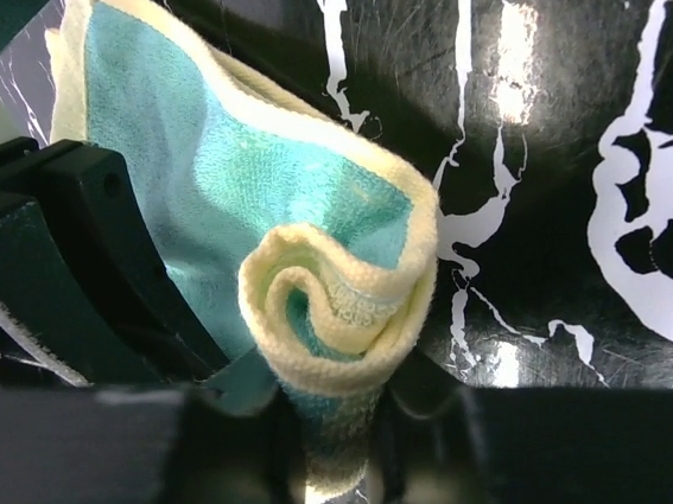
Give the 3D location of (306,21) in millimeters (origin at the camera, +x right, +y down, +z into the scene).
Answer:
(-8, -60, 119)

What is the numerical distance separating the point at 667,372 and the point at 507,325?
0.116 feet

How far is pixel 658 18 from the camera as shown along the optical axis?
0.07 metres

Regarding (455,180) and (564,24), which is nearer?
(564,24)

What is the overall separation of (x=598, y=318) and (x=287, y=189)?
0.08 m

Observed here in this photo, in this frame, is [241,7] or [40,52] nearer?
[241,7]

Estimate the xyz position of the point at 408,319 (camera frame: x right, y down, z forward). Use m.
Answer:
(0.014, 0.013, 0.093)

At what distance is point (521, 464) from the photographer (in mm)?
31

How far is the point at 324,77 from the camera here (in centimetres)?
12.3

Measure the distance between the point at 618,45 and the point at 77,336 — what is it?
13.2 centimetres

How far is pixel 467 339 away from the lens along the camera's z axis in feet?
0.43

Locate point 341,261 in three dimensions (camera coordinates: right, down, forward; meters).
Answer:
(0.001, 0.002, 0.089)

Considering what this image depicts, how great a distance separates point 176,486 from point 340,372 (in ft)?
0.15

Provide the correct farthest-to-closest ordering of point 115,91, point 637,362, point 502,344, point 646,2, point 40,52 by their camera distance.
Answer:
point 40,52 → point 115,91 → point 502,344 → point 637,362 → point 646,2

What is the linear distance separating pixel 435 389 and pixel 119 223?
4.07 inches

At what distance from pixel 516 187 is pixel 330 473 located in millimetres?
76

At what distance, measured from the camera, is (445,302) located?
0.13 m

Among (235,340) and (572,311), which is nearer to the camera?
(572,311)

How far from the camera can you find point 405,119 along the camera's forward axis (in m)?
0.11

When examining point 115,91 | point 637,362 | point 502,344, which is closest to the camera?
point 637,362

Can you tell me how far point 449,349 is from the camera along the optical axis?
13.9 centimetres

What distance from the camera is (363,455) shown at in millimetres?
104

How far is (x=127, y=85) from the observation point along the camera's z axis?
15.6 centimetres
